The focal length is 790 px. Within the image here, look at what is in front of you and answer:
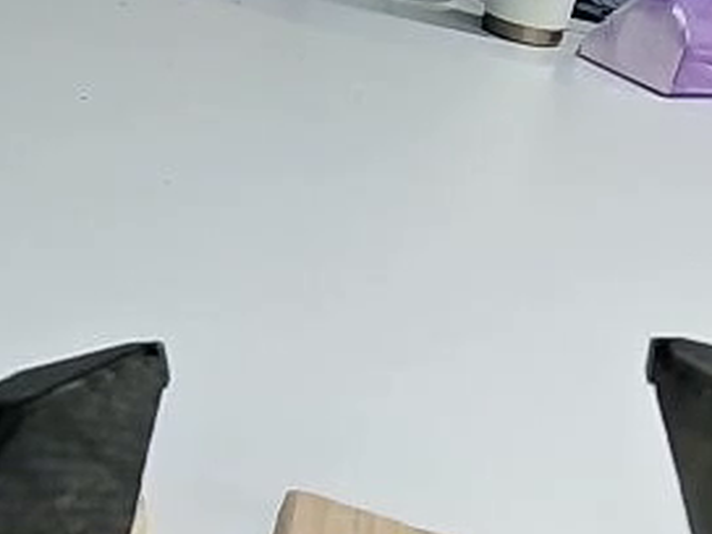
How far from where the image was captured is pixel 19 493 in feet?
0.231

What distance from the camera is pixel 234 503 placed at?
0.166 m

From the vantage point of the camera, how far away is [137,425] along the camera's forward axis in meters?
0.096

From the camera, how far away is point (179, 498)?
16.5 cm

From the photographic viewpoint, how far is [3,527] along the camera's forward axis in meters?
0.068

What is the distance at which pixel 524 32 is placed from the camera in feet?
1.880

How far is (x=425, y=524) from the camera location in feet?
0.544

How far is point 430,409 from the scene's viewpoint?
20.0 centimetres

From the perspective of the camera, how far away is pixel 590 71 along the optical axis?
0.550 meters
